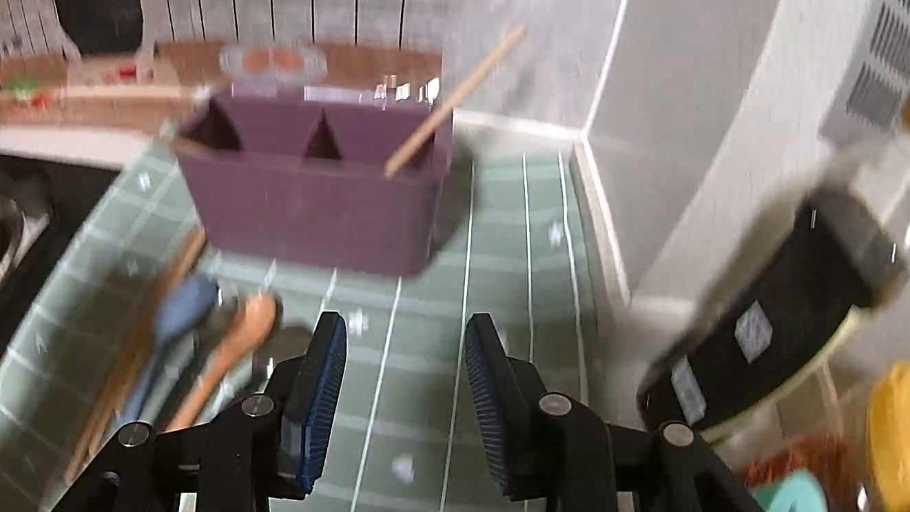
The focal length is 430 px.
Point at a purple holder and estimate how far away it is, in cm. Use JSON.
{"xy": [294, 184], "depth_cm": 26.0}
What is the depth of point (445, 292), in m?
0.313
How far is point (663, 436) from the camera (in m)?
0.062
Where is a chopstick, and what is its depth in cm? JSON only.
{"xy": [416, 140], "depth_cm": 29.5}
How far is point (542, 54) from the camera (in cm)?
34.2
